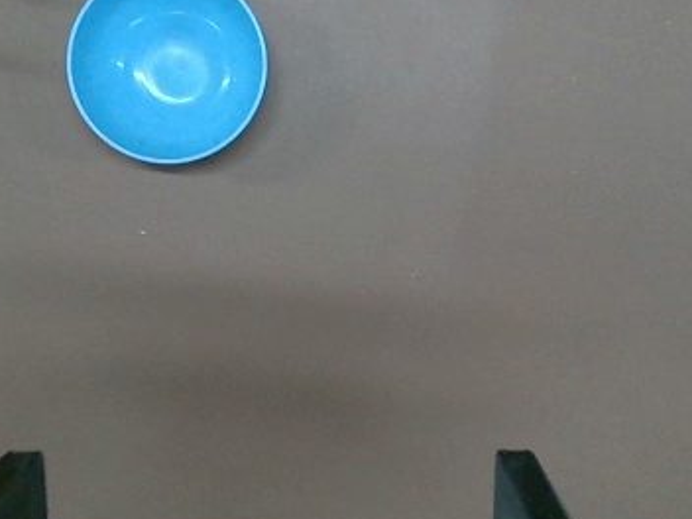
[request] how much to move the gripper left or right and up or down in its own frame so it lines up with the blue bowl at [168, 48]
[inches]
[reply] Move the gripper 4.0 inches left and 4.8 inches up.
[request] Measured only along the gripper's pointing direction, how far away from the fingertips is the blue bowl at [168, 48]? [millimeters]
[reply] Still 401 millimeters.
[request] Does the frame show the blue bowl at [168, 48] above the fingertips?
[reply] Yes.
